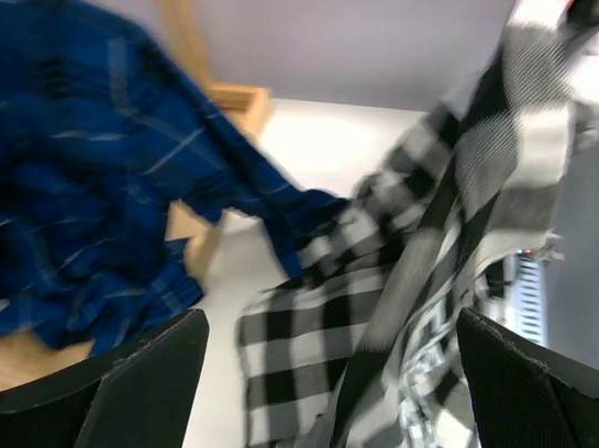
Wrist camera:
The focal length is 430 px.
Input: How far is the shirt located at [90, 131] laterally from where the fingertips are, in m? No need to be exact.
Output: Best guess: 0.21 metres left.
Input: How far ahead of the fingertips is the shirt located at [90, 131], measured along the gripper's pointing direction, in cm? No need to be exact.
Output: Around 25 centimetres to go.
